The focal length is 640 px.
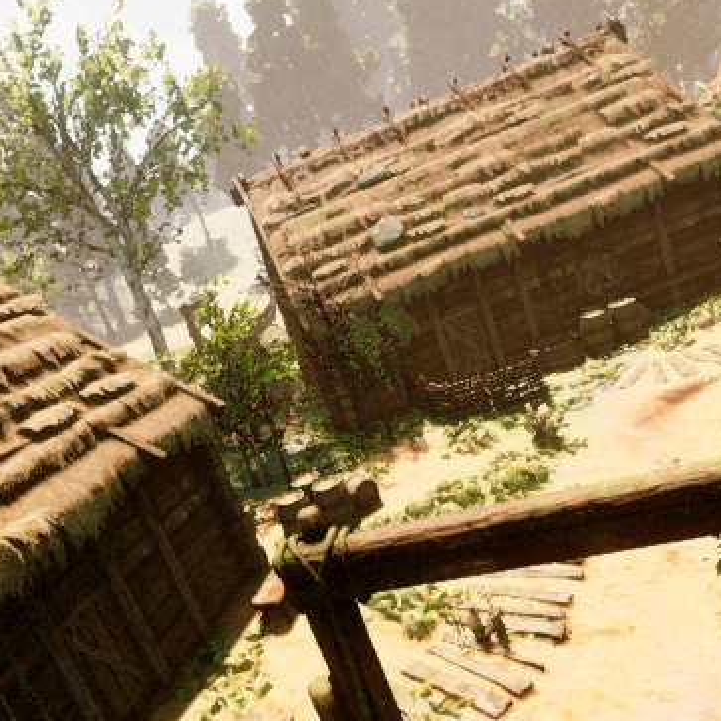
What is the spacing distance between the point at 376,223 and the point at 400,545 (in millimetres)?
16186

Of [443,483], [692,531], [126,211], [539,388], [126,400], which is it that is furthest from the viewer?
[126,211]

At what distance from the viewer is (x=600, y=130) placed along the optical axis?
20196 millimetres

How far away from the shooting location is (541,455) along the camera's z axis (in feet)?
43.3

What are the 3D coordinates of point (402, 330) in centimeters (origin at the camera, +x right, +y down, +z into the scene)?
(104, -74, 1849)

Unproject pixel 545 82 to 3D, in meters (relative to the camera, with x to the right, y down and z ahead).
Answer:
(5.33, -8.25, 21.67)

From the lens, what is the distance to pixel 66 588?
7.88 m

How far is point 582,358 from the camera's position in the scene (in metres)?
17.8

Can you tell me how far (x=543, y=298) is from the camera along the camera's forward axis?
757 inches

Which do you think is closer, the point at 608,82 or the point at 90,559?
the point at 90,559

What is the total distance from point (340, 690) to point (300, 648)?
4979 mm

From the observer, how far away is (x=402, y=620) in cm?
909

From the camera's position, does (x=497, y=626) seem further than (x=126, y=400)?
No

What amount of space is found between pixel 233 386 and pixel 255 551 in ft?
19.2

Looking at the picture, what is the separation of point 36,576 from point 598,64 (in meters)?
21.3

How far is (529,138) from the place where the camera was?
2036cm

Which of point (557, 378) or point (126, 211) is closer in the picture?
point (557, 378)

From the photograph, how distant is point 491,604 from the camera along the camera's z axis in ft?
27.1

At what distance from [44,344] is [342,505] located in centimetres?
626

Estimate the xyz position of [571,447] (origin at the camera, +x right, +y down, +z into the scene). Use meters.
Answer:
(3.94, 1.77, 13.00)

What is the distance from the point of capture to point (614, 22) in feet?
73.4

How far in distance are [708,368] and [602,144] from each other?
7.95 metres

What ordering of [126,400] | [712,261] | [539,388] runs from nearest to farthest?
1. [126,400]
2. [539,388]
3. [712,261]
